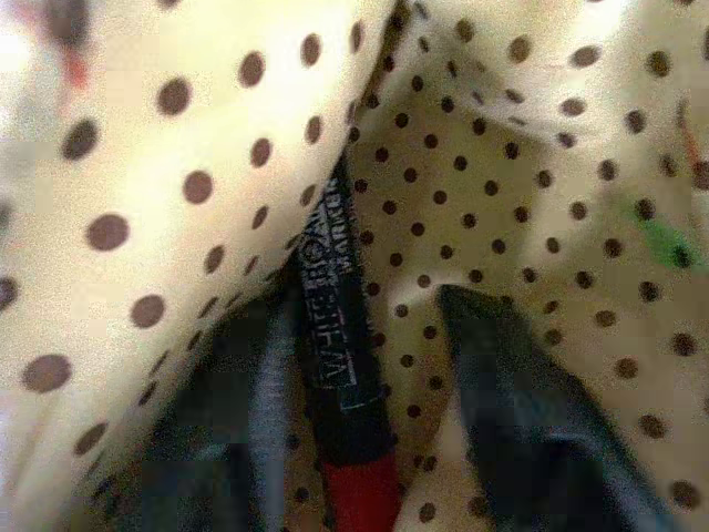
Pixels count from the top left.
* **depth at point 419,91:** 0.100 metres
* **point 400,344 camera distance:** 0.107 metres
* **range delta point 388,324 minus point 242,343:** 0.034 metres
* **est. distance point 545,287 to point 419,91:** 0.052 metres
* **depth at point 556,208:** 0.094 metres
